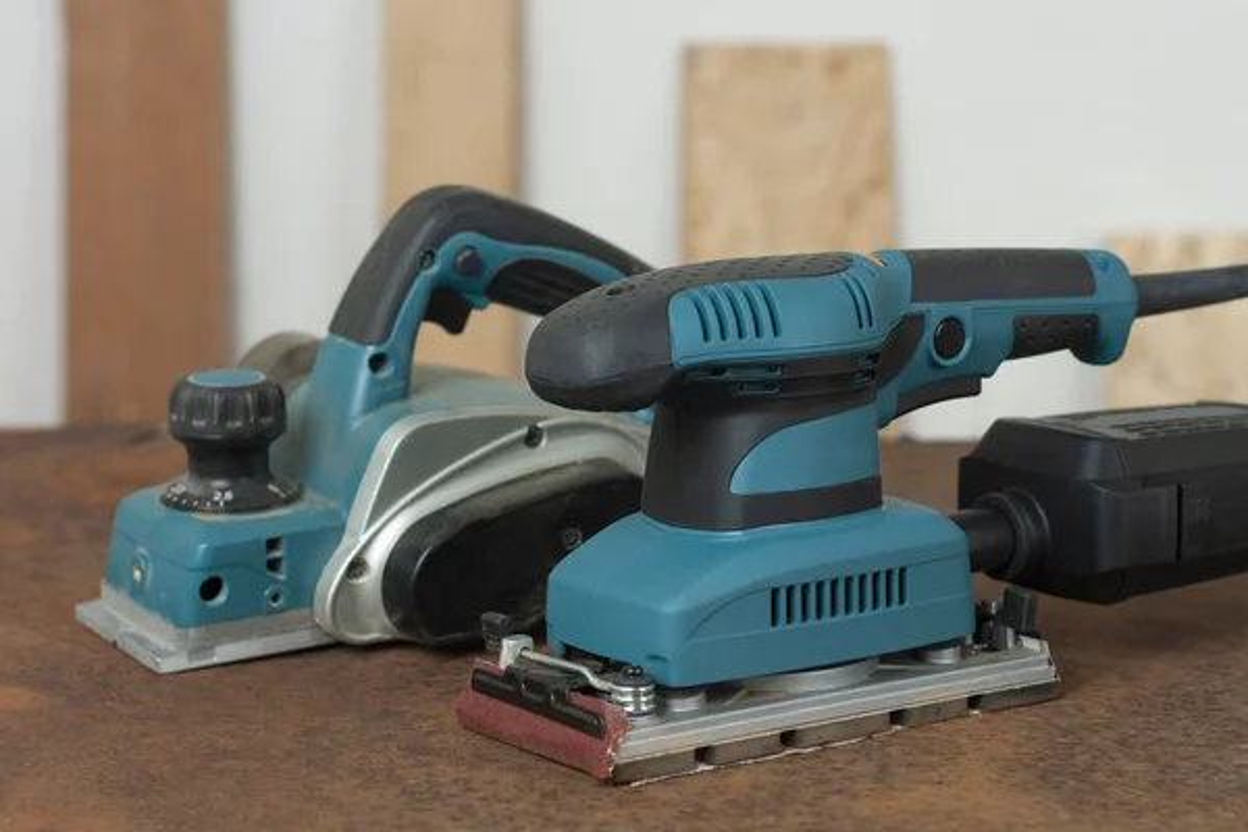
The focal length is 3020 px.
From the image, the width of the wooden plank @ (789, 150) is estimated at 12.1 cm.
The physical length of the wooden plank @ (789, 150) comes to roughly 23.7 cm.
The actual distance between the red sanding paper @ (546, 729) and the silver metal plate @ (833, 712) is close to 9.4 cm.
